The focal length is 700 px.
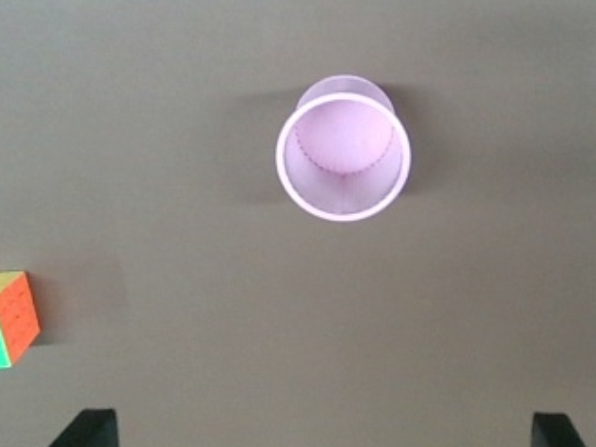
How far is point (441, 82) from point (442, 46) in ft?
0.093

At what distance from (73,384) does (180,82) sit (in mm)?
297

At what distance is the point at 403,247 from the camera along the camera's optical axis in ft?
1.947

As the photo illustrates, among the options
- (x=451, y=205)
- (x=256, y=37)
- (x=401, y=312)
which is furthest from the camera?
(x=401, y=312)

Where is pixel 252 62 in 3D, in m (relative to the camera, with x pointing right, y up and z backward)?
(-0.034, 0.126, -0.547)

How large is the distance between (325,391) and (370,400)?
0.043m

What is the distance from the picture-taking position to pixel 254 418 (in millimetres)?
663

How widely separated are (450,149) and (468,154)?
0.016 metres

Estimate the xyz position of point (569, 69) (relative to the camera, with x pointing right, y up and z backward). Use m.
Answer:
(0.215, 0.122, -0.531)

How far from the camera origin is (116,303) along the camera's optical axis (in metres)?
0.629

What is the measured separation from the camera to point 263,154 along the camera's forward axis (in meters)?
0.573

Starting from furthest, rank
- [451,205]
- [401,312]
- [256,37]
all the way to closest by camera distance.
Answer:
1. [401,312]
2. [451,205]
3. [256,37]

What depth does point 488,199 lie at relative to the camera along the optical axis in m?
0.574

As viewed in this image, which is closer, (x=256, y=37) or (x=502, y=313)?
(x=256, y=37)

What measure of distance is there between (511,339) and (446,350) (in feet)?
0.194

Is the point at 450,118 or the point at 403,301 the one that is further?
the point at 403,301

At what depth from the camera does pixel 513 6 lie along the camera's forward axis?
20.37 inches

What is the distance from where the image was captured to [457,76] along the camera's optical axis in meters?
0.540

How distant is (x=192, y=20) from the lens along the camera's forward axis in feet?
1.769

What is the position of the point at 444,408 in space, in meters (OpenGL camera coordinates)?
(0.136, -0.171, -0.647)

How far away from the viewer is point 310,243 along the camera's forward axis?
1.960 feet

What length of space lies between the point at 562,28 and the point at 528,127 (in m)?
0.082
